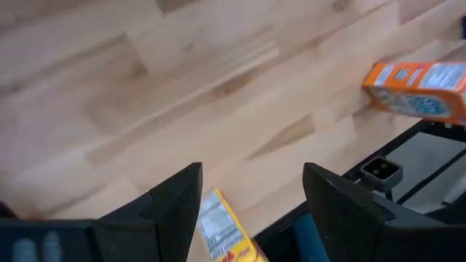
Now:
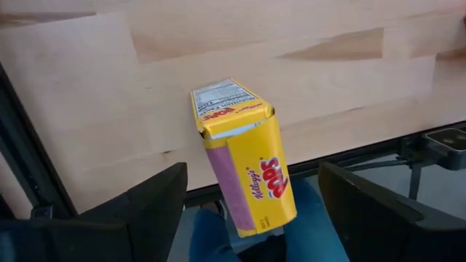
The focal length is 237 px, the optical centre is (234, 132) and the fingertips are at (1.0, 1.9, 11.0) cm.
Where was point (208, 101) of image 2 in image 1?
[212, 236]
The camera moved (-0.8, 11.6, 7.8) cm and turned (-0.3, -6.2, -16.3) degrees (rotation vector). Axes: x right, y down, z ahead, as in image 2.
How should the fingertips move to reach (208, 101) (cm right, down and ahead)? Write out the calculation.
In image 1: (212, 236)
Lens distortion: small
Corrected for the turn = (212, 236) rotated by (0.3, 6.2, 16.3) degrees = (210, 227)
Shift in y = 227 − 101 = 126 px
Pixels from centre = 227 − 132 = 95 px
Depth = (focal length × move down − pixels from centre × move ahead) ÷ shift = (237 × 11.6 − 95 × 7.8) ÷ 126 = (2749.2 − 741) ÷ 126 = 2008.2 ÷ 126 = 15.9 cm
Right of the camera = (x − centre x) × depth ÷ focal length = (208 − 234) × 15.9 ÷ 237 = -1.7 cm
Down from the camera = (y − centre y) × depth ÷ focal length = (101 − 132) × 15.9 ÷ 237 = -2.1 cm
Offset = (right, down, depth) − fingertips = (-1.7, -2.1, 15.9) − (1.0, 1.9, 11.0) = (-2.7, -4.0, 4.9) cm
Between the fingers? no
